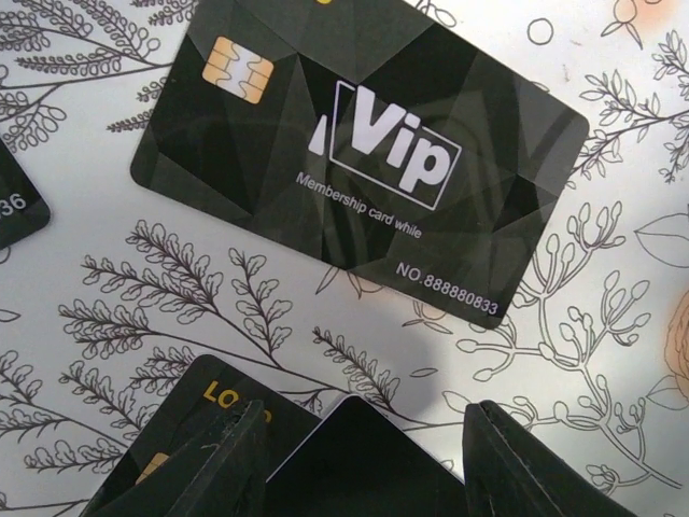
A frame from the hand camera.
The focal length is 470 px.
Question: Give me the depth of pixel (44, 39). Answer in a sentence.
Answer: The z-distance from the camera to pixel (44, 39) is 7.9 centimeters.

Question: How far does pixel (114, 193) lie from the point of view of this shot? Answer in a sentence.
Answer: The camera sees pixel (114, 193) at a depth of 8.6 centimeters.

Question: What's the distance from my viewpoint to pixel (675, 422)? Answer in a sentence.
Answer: The estimated depth of pixel (675, 422) from the camera is 12.9 centimeters.

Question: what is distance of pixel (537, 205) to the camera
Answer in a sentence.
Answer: Pixel (537, 205) is at a depth of 10.6 centimeters.

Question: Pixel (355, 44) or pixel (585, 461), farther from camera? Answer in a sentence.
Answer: For pixel (355, 44) versus pixel (585, 461), the deeper object is pixel (585, 461).

